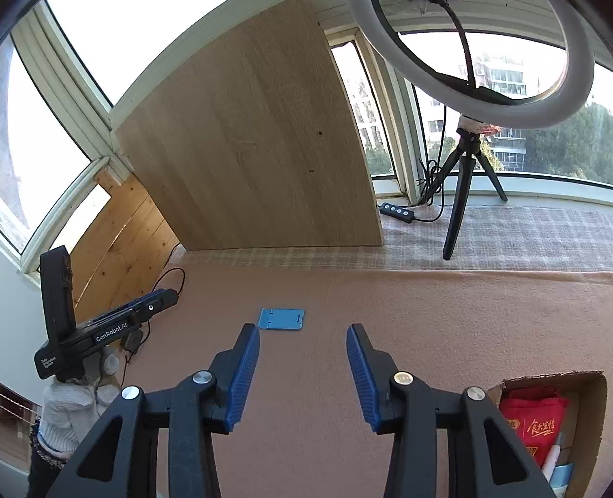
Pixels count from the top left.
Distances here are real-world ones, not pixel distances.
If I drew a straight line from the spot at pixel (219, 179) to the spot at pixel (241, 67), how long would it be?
22.3 cm.
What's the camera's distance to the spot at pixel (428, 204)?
42.4 cm.
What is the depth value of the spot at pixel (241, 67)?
28.4 cm.
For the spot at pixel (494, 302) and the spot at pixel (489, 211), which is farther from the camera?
The spot at pixel (489, 211).
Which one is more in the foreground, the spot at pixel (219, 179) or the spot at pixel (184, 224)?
The spot at pixel (219, 179).
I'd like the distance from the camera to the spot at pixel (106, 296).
49.4 cm.
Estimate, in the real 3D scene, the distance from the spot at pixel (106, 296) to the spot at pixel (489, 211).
88.7 cm.
